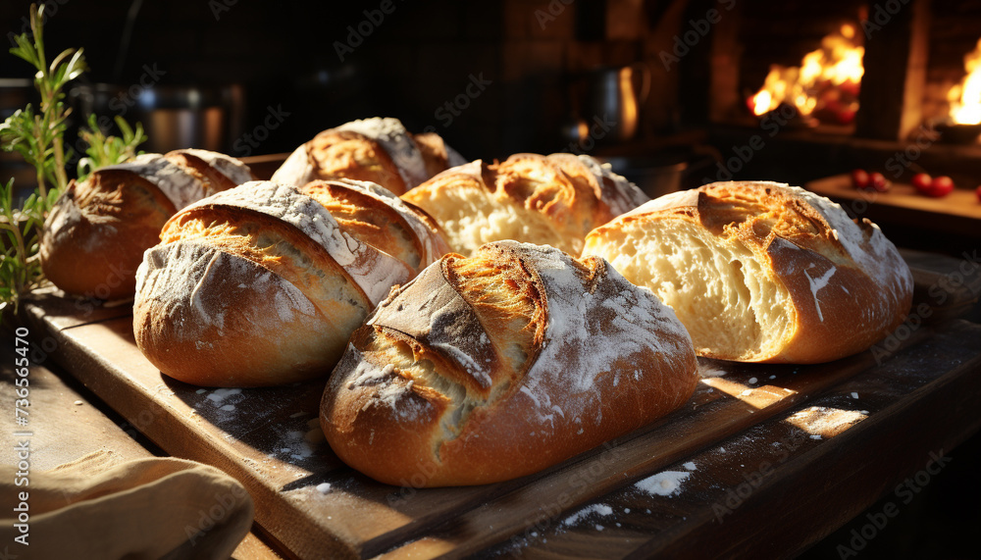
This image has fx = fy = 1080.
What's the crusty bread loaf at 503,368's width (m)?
I'd say 0.117 m.

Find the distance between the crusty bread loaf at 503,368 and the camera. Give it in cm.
Its depth is about 54.5 cm.

